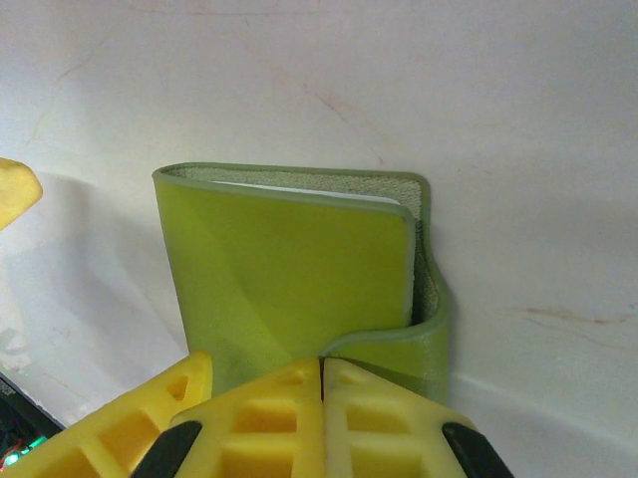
distance from point x=347, y=395 to the card holder located at x=289, y=264? I need it in cm. A rough figure will do. Reply in plain English.
About 3cm.
Camera-to-card holder located at x=289, y=264 range? I need it in cm. A rough figure will do. Reply in plain English.
It's about 9cm away.
Say the depth of point x=505, y=223. I need it in cm. A rough figure will do. Reply in plain English.
It's roughly 8cm from the lens.
What's the range from the camera to point x=384, y=231? I need it in cm. A rough figure will do. Reply in plain English.
Point x=384, y=231 sits about 8cm away.
What depth does the camera see point x=347, y=395 at? I need it in cm. A rough figure will do. Reply in plain English.
7cm from the camera.
Measure point x=454, y=254 to point x=635, y=278, straight line. I need it in cm. A rough figure will do. Reply in plain English.
Estimated: 3cm.
How far away does point x=635, y=278 sit from the point where this was shot? I need it in cm. A rough figure will do. Reply in plain English.
I'd estimate 7cm.
